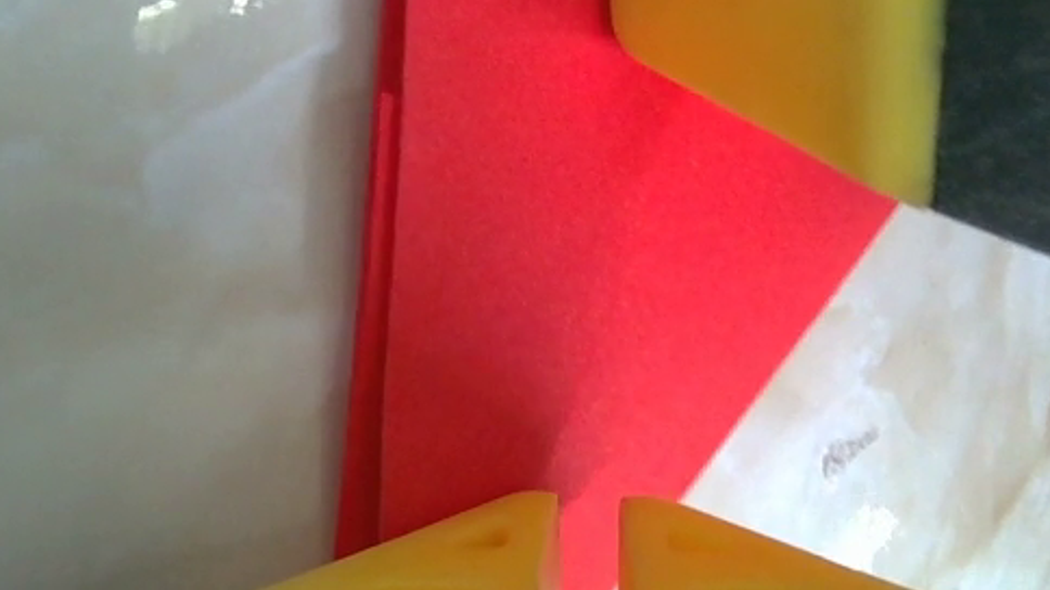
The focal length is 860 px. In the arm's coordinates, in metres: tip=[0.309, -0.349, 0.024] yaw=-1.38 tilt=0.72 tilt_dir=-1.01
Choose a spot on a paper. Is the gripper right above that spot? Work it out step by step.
Paper: pixel (558, 220)
Where the gripper would land: (553, 508)
Offset right in the picture: about 0.002 m
Offset up in the picture: about 0.034 m
Picture right, in the arm's axes = (cos(yaw), sin(yaw)) = (cos(-1.38), sin(-1.38)) = (0.190, -0.982)
Picture up, in the arm's axes = (-sin(yaw), cos(yaw)) = (0.982, 0.190)
Move = offset right * picture right + offset up * picture up = 0.002 * (0.190, -0.982) + 0.034 * (0.982, 0.190) = (0.034, 0.004) m
Goal = tip + move = (0.309, -0.349) + (0.034, 0.004) = (0.343, -0.345) m
Length of the move = sqrt(0.034^2 + 0.004^2) = 0.034 m
Lined up (within 0.02 m)? 0.034 >= 0.02, so no
